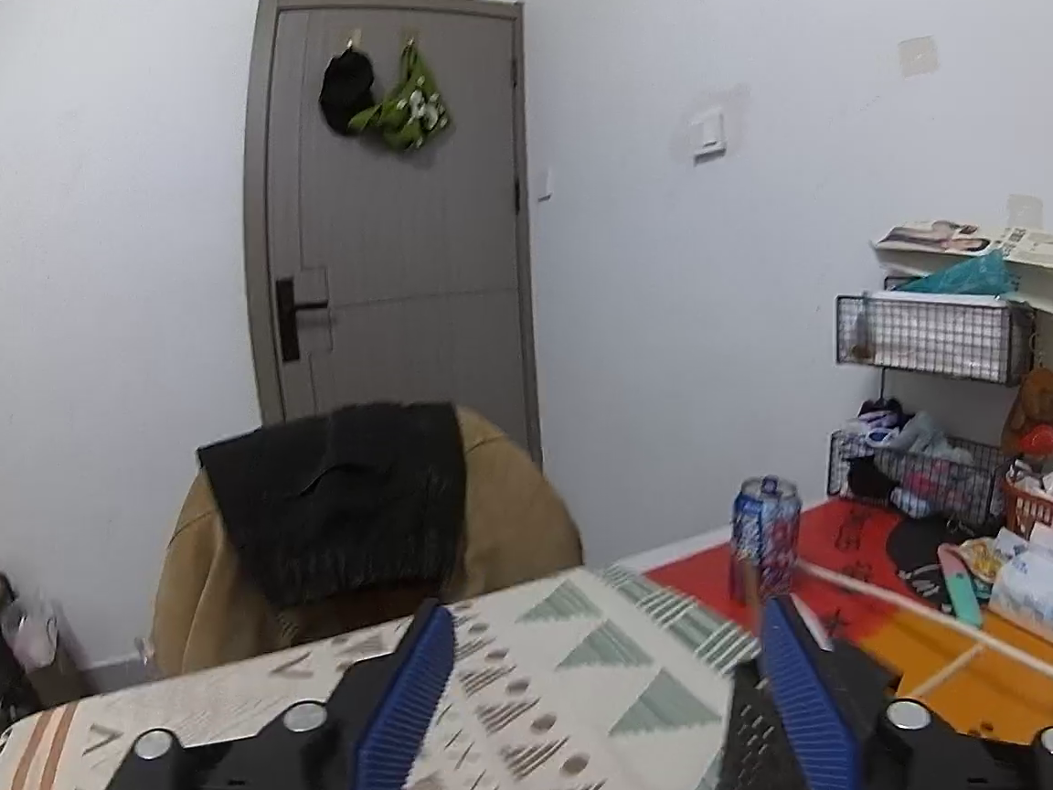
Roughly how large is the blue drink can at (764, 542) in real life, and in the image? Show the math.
True size: about 11.4 cm
Edges: (760, 598), (769, 476)
Size in pixels = sqrt((769 - 760)^2 + (598 - 476)^2) = 122 px
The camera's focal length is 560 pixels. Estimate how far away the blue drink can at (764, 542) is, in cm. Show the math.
Distance from the camera = focal length * true size / size in pixels = 560 * 11.4 / 122 = 52.3 cm
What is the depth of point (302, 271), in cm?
135.2
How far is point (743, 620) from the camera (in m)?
0.495
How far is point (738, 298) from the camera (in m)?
1.055
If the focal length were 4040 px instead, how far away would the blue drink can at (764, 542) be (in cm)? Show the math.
Distance from the camera = focal length * true size / size in pixels = 4040 * 11.4 / 122 = 377.5 cm
